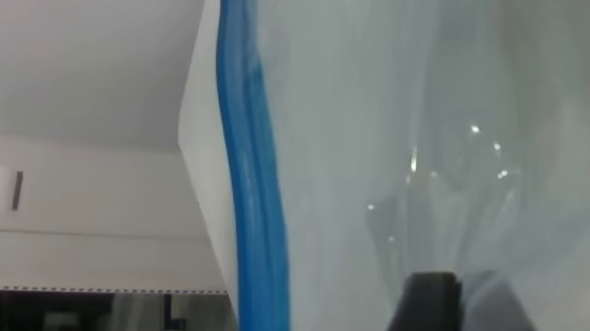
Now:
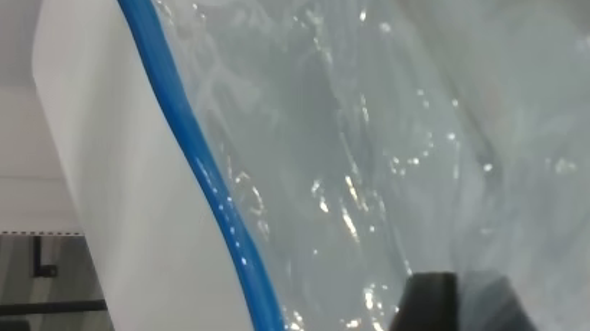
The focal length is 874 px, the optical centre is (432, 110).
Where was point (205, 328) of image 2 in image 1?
out of view
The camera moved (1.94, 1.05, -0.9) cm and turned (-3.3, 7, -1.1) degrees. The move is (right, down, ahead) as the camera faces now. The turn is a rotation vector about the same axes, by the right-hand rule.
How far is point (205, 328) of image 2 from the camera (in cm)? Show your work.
Match in image 1: out of view, so can't triangulate
Estimated depth ≈ 37.3 cm
